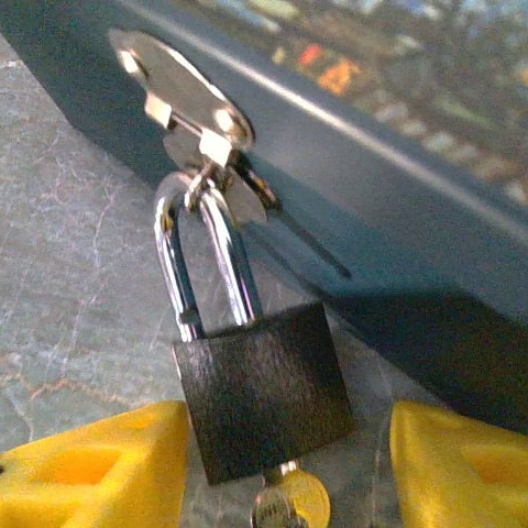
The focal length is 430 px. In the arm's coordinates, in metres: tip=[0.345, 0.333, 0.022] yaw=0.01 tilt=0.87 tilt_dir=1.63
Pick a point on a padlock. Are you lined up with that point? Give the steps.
Padlock: at (263, 392)
Going straight down, the gripper lands at: (291, 422)
Offset right in the picture ≈ -0.004 m
Offset up in the picture ≈ 0.004 m
Picture right, in the arm's axes = (cos(yaw), sin(yaw)) = (cos(0.01), sin(0.01)) = (1.000, 0.010)
Picture up, in the arm's axes = (-sin(yaw), cos(yaw)) = (-0.010, 1.000)
Move = offset right × picture right + offset up × picture up = -0.004 × (1.000, 0.010) + 0.004 × (-0.010, 1.000) = (-0.004, 0.004) m
Goal = tip + move = (0.345, 0.333) + (-0.004, 0.004) = (0.341, 0.337) m
Length of the move = √((-0.004)² + 0.004²) = 0.006 m
Lined up (within 0.02 m)? 0.006 < 0.02, so yes
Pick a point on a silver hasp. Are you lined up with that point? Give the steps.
Silver hasp: at (180, 94)
Going straight down, the gripper lands at: (291, 422)
Offset right in the picture ≈ -0.013 m
Offset up in the picture ≈ 0.040 m
Picture right, in the arm's axes = (cos(yaw), sin(yaw)) = (cos(0.01), sin(0.01)) = (1.000, 0.010)
Picture up, in the arm's axes = (-sin(yaw), cos(yaw)) = (-0.010, 1.000)
Move = offset right × picture right + offset up × picture up = -0.013 × (1.000, 0.010) + 0.040 × (-0.010, 1.000) = (-0.013, 0.040) m
Goal = tip + move = (0.345, 0.333) + (-0.013, 0.040) = (0.332, 0.373) m
Length of the move = √((-0.013)² + 0.040²) = 0.042 m
Lined up (within 0.02 m)? 0.042 ≥ 0.02, so no
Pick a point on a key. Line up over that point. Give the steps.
Key: at (289, 505)
Going straight down, the gripper lands at: (291, 422)
Offset right in the picture ≈ 0.000 m
Offset up in the picture ≈ -0.015 m
Picture right, in the arm's axes = (cos(yaw), sin(yaw)) = (cos(0.01), sin(0.01)) = (1.000, 0.010)
Picture up, in the arm's axes = (-sin(yaw), cos(yaw)) = (-0.010, 1.000)
Move = offset right × picture right + offset up × picture up = 0.000 × (1.000, 0.010) + (-0.015) × (-0.010, 1.000) = (0.000, -0.015) m
Goal = tip + move = (0.345, 0.333) + (0.000, -0.015) = (0.345, 0.318) m
Length of the move = √(0.000² + (-0.015)²) = 0.015 m
Lined up before moving (within 0.02 m)? 0.015 < 0.02, so yes
